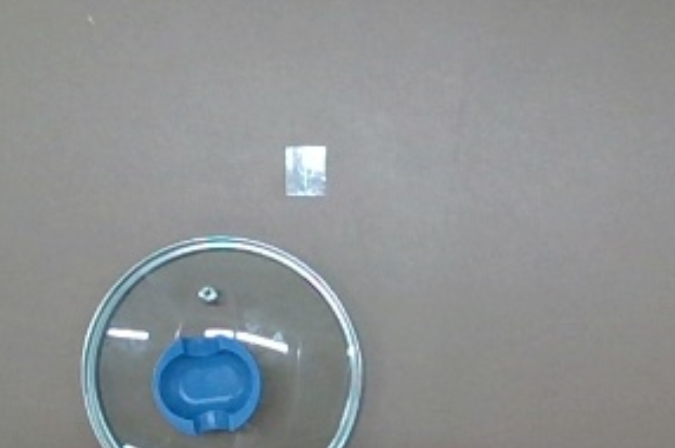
The blue knob is approximately 6.0 cm in width.
The distance between the lens and the small pale scrap is 55.7 cm.
